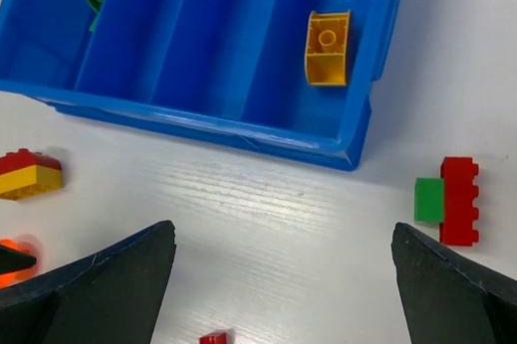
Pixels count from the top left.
How far away from the fingertips is the yellow block seen at <27, 182> (cm)? Answer in JSON. Answer: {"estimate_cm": 34.7}
whats the distance gripper tips -> the yellow-orange lego seen at <329, 30>
Give it in cm. Answer in JSON. Answer: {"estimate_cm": 22.1}
teleop check: sideways distance from claw to the green brick seen at <430, 189> (cm)? Answer in JSON. Count left as positive. Answer: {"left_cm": -10.1}
Moving forward 20 cm along where it's aimed, does the hand stay short of the green brick seen at <430, 189>? Answer in JSON. Answer: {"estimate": false}
